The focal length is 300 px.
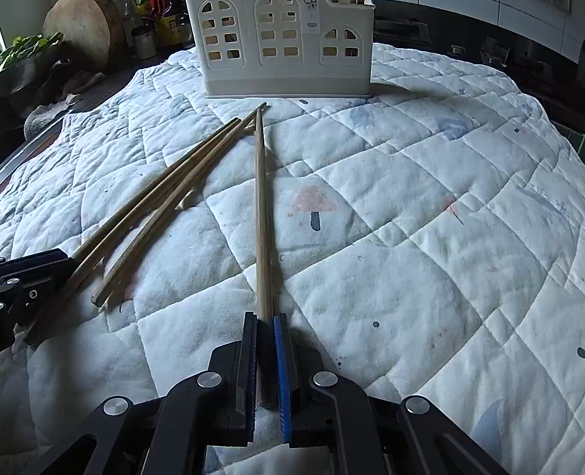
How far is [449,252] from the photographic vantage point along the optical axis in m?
0.150

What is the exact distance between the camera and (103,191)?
0.202 metres

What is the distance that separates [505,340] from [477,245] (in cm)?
5.9

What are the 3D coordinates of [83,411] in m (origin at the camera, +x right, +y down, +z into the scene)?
(-0.091, 0.078, 0.092)

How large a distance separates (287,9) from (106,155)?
228 millimetres

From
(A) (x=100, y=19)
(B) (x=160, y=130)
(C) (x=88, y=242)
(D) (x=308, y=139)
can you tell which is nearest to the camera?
(C) (x=88, y=242)

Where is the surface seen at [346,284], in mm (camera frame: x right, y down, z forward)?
(26, 22, 140)

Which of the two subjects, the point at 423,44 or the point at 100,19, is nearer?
the point at 100,19

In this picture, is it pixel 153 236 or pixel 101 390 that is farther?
pixel 153 236

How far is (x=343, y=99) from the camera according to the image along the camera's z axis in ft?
0.955

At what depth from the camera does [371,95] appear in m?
0.302

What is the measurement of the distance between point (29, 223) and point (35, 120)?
530 mm

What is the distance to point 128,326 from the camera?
12.6cm

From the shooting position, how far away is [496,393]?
9.6 centimetres

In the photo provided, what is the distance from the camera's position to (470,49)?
2.634ft

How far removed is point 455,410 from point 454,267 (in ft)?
0.245

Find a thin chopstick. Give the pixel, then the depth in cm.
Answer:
(261, 207), 17.0 cm

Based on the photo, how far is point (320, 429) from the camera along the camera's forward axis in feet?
0.202
